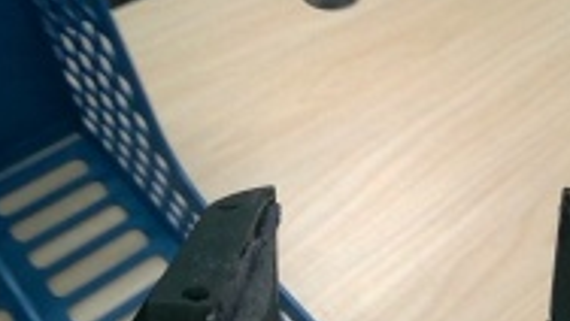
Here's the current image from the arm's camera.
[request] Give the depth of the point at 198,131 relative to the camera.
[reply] About 45.2 cm.
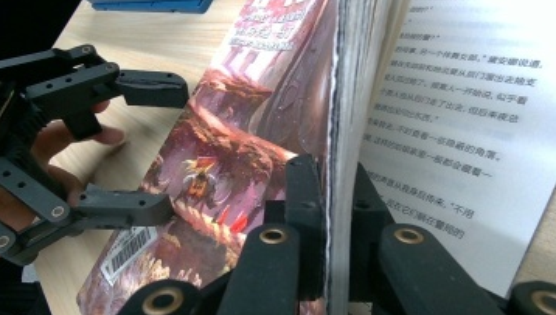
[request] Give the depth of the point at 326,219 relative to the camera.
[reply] About 7.6 cm.
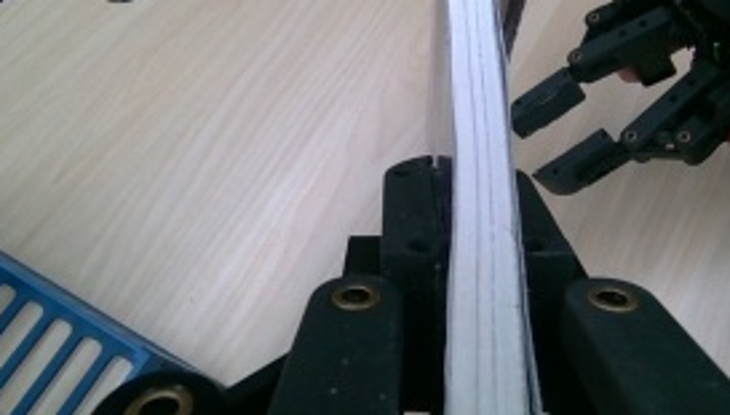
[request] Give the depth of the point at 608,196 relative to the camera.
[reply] About 35.1 cm.
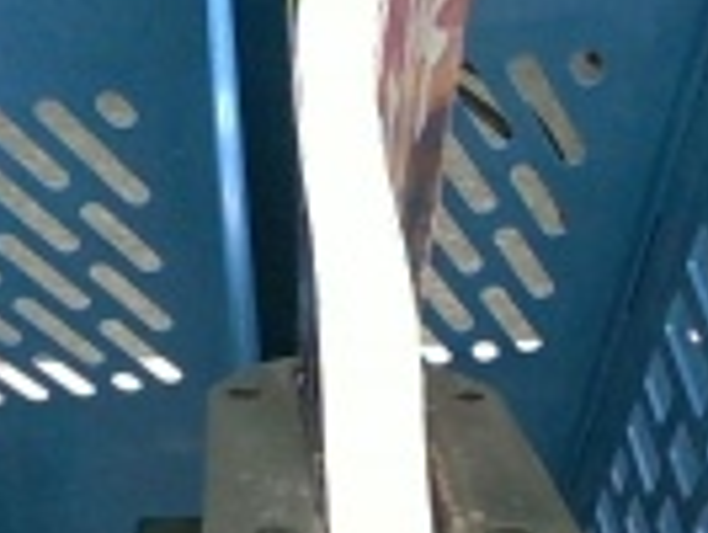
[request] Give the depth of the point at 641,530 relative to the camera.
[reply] About 26.0 cm.
